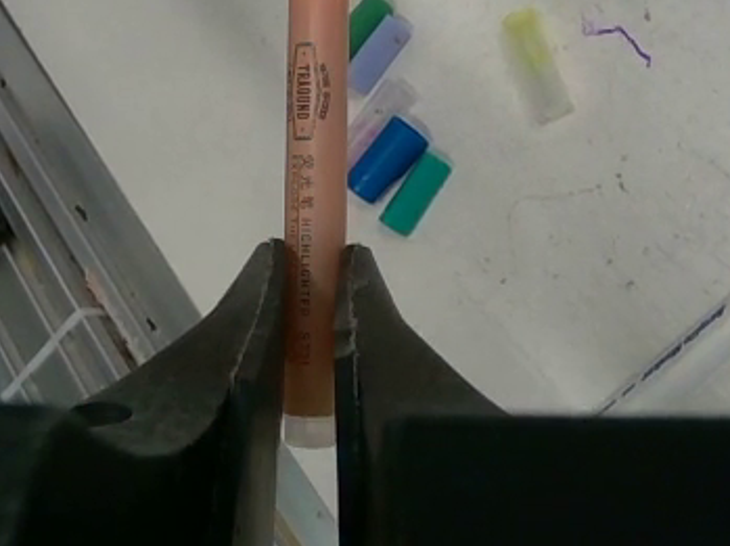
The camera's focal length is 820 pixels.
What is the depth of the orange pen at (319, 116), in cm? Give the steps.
Actual size ≈ 1.0 cm
Opposite edges: (287, 116), (346, 117)
Size in the image = √((346 − 287)² + (117 − 116)²) = 59 px
Depth = focal length × actual size ÷ size in the image = 820 × 1.0 ÷ 59 = 13.9 cm
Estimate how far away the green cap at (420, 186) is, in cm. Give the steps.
Actual size ≈ 3.0 cm
Opposite edges: (393, 228), (439, 158)
Size in the image = √((439 − 393)² + (228 − 158)²) = 84 px
Depth = focal length × actual size ÷ size in the image = 820 × 3.0 ÷ 84 = 29.3 cm
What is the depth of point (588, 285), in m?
0.268
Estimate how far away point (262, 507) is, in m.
0.113
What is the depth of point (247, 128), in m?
0.341
